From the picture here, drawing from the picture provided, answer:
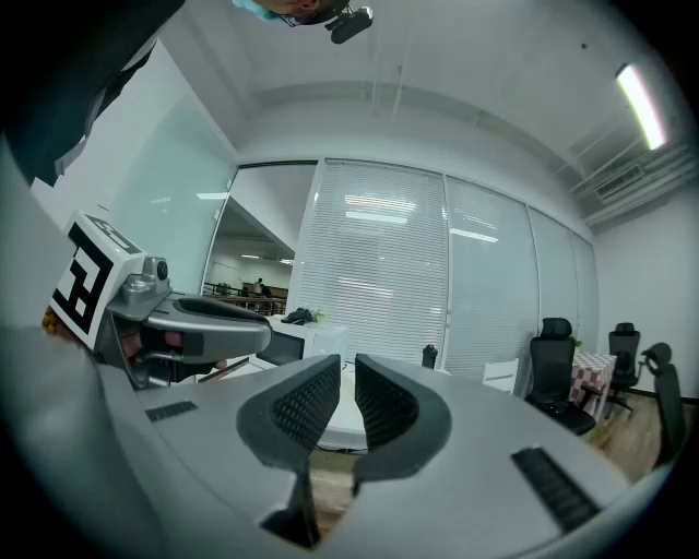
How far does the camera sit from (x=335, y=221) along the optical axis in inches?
48.59

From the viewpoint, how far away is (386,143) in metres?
1.311

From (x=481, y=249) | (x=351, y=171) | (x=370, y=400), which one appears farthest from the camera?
(x=351, y=171)

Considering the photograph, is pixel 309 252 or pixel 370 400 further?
pixel 309 252

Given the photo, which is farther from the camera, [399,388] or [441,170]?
[441,170]

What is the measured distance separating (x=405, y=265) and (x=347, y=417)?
978 millimetres

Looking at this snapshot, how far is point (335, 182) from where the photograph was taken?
1.299 m

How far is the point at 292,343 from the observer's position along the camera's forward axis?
27.28 inches

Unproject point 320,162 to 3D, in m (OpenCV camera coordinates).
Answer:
(-0.273, -1.043, 1.320)

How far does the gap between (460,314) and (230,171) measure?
2444 millimetres

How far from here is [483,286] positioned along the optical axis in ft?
3.589

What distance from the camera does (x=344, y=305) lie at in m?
1.119

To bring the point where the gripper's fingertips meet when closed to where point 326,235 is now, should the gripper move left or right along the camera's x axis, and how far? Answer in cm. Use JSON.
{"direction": "left", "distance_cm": 17.7}

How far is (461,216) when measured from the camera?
1193mm

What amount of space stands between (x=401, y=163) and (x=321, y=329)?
1.468 metres

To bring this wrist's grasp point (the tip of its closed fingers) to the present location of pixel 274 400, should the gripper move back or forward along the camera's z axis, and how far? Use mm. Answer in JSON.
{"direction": "back", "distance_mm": 51}

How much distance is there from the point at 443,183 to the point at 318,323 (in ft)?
4.978

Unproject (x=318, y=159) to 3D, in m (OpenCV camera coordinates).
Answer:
(-0.296, -1.075, 1.326)

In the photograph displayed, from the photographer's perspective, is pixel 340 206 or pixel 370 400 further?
pixel 340 206

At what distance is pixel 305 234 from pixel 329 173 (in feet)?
2.070

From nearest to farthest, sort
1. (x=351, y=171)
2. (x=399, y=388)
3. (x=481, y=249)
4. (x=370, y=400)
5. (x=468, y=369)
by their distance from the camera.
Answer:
1. (x=399, y=388)
2. (x=370, y=400)
3. (x=468, y=369)
4. (x=481, y=249)
5. (x=351, y=171)

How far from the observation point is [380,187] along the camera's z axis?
4.191ft

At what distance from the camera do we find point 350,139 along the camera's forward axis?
1.332m

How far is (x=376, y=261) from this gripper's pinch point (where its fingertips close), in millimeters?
1090

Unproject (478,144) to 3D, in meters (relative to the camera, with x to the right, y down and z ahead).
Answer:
(1.484, -1.525, 1.308)

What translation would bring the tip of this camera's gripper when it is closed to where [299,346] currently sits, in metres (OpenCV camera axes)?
(-0.217, 0.259, 0.575)

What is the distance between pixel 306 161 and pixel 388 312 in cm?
151.6
